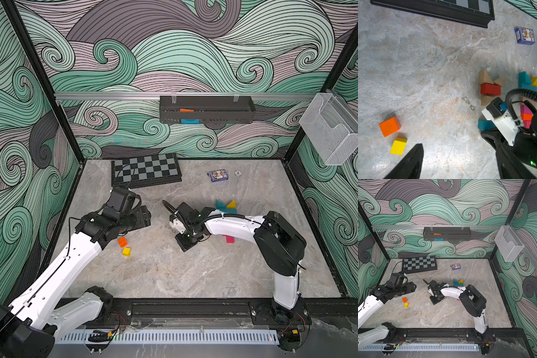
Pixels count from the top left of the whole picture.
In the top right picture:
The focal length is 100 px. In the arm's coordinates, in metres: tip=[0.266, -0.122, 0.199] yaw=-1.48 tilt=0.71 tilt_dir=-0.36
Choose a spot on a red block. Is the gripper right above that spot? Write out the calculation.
Red block: pixel (490, 89)
Where the gripper would land: (434, 122)
Gap right in the picture ≈ 0.167 m
Gap up in the picture ≈ 0.088 m
Picture right, in the arm's axes = (cos(yaw), sin(yaw)) = (cos(-1.48), sin(-1.48)) = (0.091, -0.996)
Picture up, in the arm's axes = (-sin(yaw), cos(yaw)) = (0.996, 0.091)
Move = gap right * picture right + gap up * picture up = 0.167 * (0.091, -0.996) + 0.088 * (0.996, 0.091) = (0.103, -0.158) m
Goal = tip + move = (0.266, -0.122) + (0.103, -0.158) = (0.369, -0.280) m
Distance to move = sqrt(0.103^2 + (-0.158)^2) = 0.189 m
Lined up (within 0.02 m)? 0.189 >= 0.02, so no
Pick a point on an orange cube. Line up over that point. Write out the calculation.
Orange cube: pixel (390, 126)
Where the gripper would land: (434, 122)
Gap right in the picture ≈ -0.094 m
Gap up in the picture ≈ 0.000 m
Picture right, in the arm's axes = (cos(yaw), sin(yaw)) = (cos(-1.48), sin(-1.48)) = (0.091, -0.996)
Picture up, in the arm's axes = (-sin(yaw), cos(yaw)) = (0.996, 0.091)
Move = gap right * picture right + gap up * picture up = -0.094 * (0.091, -0.996) + 0.000 * (0.996, 0.091) = (-0.009, 0.094) m
Goal = tip + move = (0.266, -0.122) + (-0.009, 0.094) = (0.257, -0.028) m
Distance to move = sqrt((-0.009)^2 + 0.094^2) = 0.094 m
Already lined up (within 0.02 m)? 0.094 >= 0.02, so no
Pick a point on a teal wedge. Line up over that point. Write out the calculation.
Teal wedge: pixel (524, 78)
Where the gripper would land: (434, 122)
Gap right in the picture ≈ 0.330 m
Gap up in the picture ≈ 0.140 m
Picture right, in the arm's axes = (cos(yaw), sin(yaw)) = (cos(-1.48), sin(-1.48)) = (0.091, -0.996)
Picture up, in the arm's axes = (-sin(yaw), cos(yaw)) = (0.996, 0.091)
Move = gap right * picture right + gap up * picture up = 0.330 * (0.091, -0.996) + 0.140 * (0.996, 0.091) = (0.169, -0.316) m
Goal = tip + move = (0.266, -0.122) + (0.169, -0.316) = (0.435, -0.438) m
Distance to move = sqrt(0.169^2 + (-0.316)^2) = 0.358 m
Already lined up (within 0.02 m)? 0.358 >= 0.02, so no
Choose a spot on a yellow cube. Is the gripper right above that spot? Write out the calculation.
Yellow cube: pixel (398, 146)
Where the gripper would land: (434, 122)
Gap right in the picture ≈ -0.077 m
Gap up in the picture ≈ -0.042 m
Picture right, in the arm's axes = (cos(yaw), sin(yaw)) = (cos(-1.48), sin(-1.48)) = (0.091, -0.996)
Picture up, in the arm's axes = (-sin(yaw), cos(yaw)) = (0.996, 0.091)
Move = gap right * picture right + gap up * picture up = -0.077 * (0.091, -0.996) + (-0.042) * (0.996, 0.091) = (-0.049, 0.073) m
Goal = tip + move = (0.266, -0.122) + (-0.049, 0.073) = (0.217, -0.049) m
Distance to move = sqrt((-0.049)^2 + 0.073^2) = 0.088 m
Lined up (within 0.02 m)? 0.088 >= 0.02, so no
